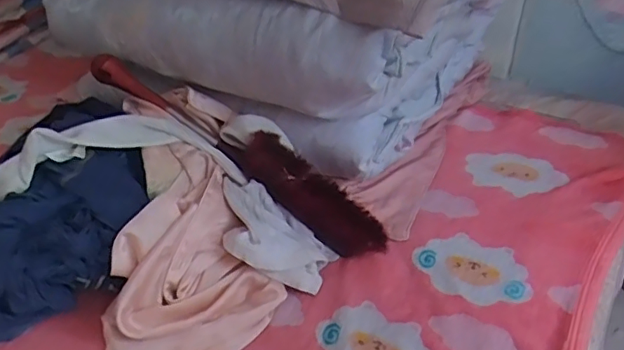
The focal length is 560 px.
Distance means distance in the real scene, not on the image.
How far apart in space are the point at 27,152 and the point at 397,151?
0.515 meters

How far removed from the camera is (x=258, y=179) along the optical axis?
770 millimetres

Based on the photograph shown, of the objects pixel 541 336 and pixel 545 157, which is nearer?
pixel 541 336

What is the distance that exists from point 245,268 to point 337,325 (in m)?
0.135

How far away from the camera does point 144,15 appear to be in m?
0.802

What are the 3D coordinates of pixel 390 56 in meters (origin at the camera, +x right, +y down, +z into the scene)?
(0.093, -0.142, 0.669)

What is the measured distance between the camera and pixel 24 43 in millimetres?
1285

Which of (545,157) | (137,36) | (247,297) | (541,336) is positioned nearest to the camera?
(541,336)

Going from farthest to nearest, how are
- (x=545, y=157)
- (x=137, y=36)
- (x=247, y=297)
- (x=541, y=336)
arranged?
(x=545, y=157) → (x=137, y=36) → (x=247, y=297) → (x=541, y=336)

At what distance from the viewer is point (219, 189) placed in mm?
738

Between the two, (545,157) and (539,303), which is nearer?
(539,303)

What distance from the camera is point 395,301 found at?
70.9cm

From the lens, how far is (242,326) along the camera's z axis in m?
0.685

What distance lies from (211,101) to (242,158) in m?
0.099

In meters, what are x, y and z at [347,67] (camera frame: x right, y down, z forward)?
(0.041, -0.125, 0.651)

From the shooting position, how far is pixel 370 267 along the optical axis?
742 mm

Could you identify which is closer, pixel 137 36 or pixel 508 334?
pixel 508 334

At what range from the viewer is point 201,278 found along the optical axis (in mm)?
698

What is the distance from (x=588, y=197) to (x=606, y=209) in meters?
0.030

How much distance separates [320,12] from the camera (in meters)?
0.686

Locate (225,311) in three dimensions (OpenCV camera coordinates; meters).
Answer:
(-0.107, 0.170, 0.694)

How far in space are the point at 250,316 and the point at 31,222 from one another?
0.286 meters

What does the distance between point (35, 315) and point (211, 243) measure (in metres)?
0.227
